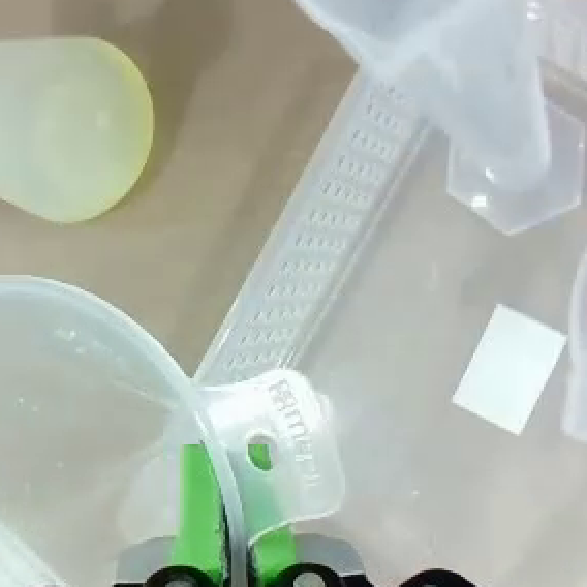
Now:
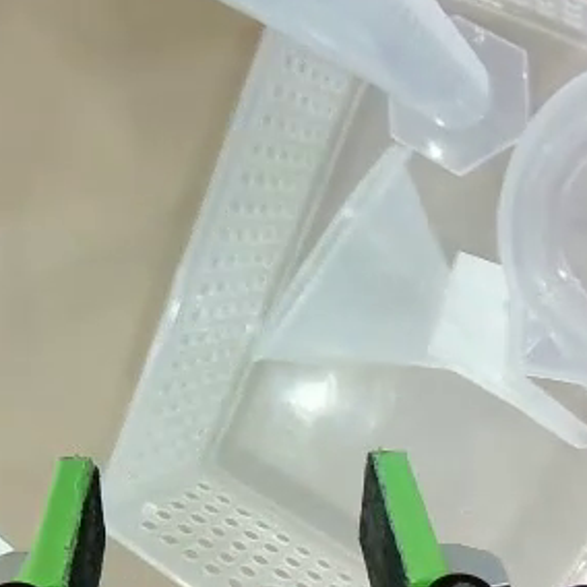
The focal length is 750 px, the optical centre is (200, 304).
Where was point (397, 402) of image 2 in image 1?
[421, 439]
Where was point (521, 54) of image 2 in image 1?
[580, 127]
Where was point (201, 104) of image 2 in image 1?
[260, 130]
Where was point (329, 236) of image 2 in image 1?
[374, 275]
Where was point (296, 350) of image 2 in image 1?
[328, 380]
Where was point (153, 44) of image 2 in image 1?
[218, 64]
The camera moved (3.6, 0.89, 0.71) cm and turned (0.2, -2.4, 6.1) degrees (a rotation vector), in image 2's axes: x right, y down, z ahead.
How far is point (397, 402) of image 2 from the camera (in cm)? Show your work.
In image 1: (421, 439)
Lens distortion: too large to triangulate
Estimated depth ≈ 33.3 cm
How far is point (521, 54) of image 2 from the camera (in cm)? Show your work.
In image 1: (580, 127)
Lens distortion: too large to triangulate
Estimated depth ≈ 28.8 cm
